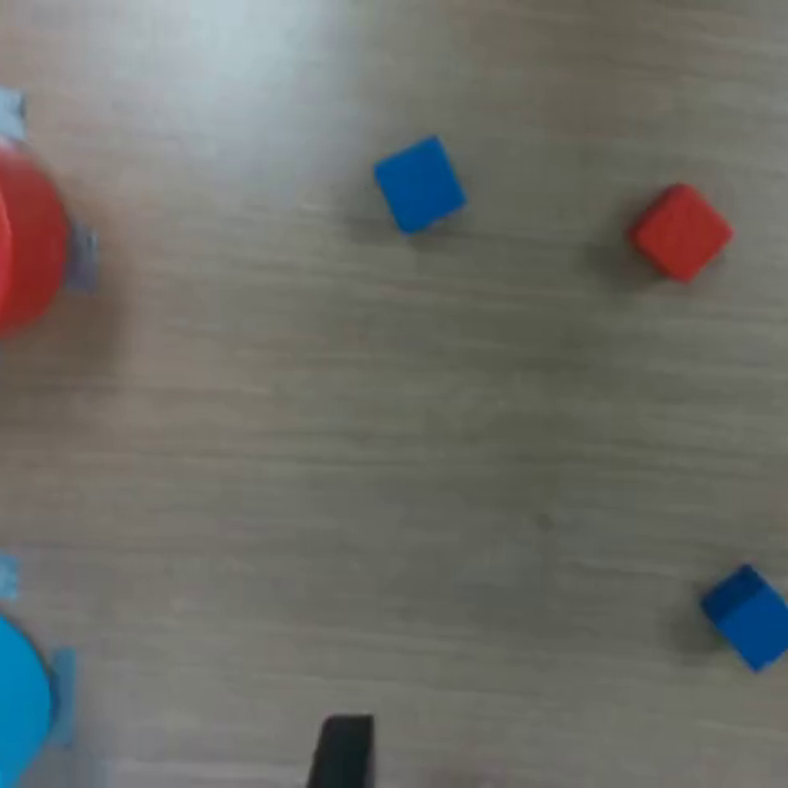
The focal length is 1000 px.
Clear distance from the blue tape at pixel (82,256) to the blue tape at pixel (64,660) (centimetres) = 14.1 cm
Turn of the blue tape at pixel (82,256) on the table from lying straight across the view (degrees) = 87 deg
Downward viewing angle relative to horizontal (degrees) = 80 deg
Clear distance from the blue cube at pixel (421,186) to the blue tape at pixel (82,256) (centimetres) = 10.8 cm
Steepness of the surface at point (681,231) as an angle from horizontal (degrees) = 2 deg
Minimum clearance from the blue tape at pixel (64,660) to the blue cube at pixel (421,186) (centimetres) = 21.2 cm
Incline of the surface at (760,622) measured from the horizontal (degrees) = 1 deg
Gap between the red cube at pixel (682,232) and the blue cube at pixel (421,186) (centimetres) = 5.9 cm
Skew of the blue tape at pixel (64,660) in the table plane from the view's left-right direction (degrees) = 87 deg
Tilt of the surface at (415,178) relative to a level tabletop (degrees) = 1 deg
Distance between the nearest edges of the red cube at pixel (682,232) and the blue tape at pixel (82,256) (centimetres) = 19.3 cm
